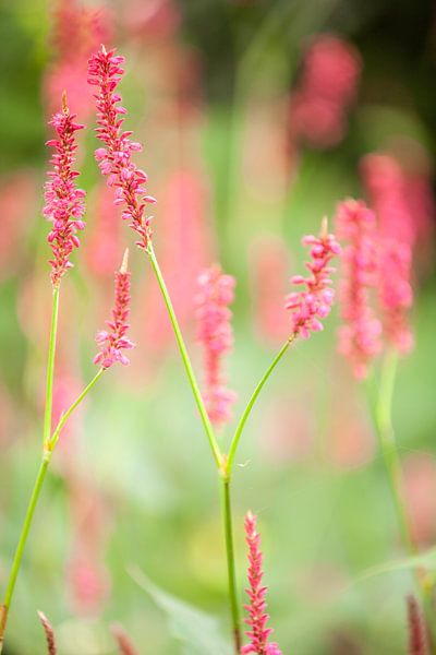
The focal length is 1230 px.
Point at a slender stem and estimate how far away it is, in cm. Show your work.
Pixel: (186, 361)
Edge pixels: (149, 246), (219, 468)
Size in the image = sqrt((219 - 149)^2 + (468 - 246)^2) = 233 px
Physical size: about 9.0 cm
Depth = focal length * physical size / size in the image = 1230 * 9.0 / 233 = 47.5 cm
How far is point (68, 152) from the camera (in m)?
0.466
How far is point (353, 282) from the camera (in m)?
0.591
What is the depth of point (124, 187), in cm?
46.6
